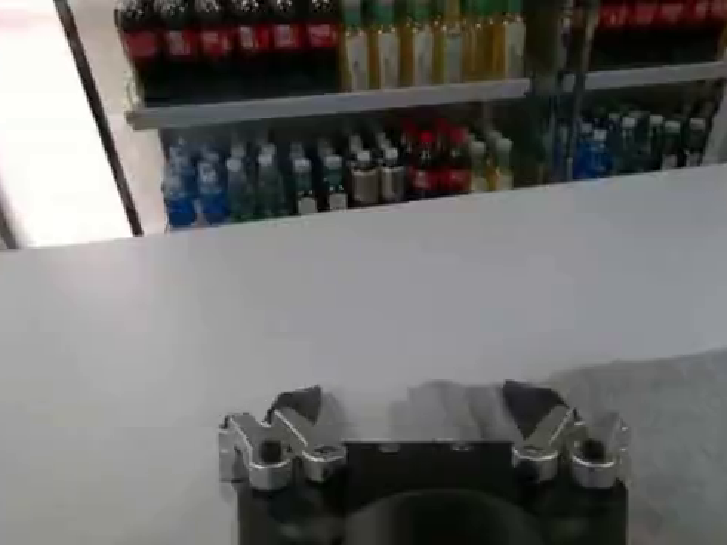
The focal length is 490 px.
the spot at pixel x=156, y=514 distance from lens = 0.184 m.
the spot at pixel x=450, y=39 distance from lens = 1.068 m.
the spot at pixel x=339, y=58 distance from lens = 1.073 m.
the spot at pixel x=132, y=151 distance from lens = 1.411 m.
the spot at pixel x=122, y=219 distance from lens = 1.792 m.
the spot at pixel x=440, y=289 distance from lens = 0.299 m.
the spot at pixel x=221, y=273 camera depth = 0.330 m.
